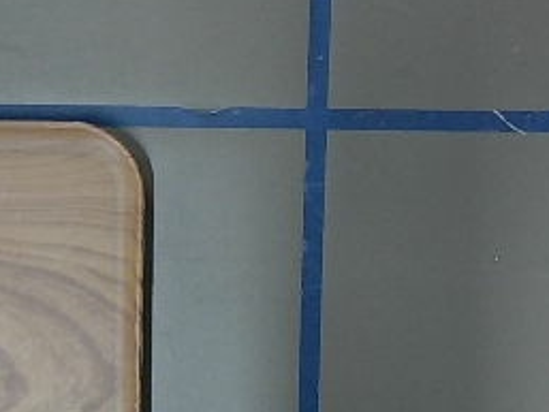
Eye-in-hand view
For this image, determine the depth of point (x=201, y=195). [centimeters] No need to be exact. Leave out the unit.
47
Need depth of point (x=338, y=45) from the camera. [centimeters] No need to be exact. Leave out the unit.
47
Give me the range from the camera to point (x=39, y=368). [centimeters] No need to be exact. Leave out the unit.
48
How far off is point (x=182, y=366) from point (x=325, y=3)? [centimeters] No need to be exact. Leave out the unit.
19
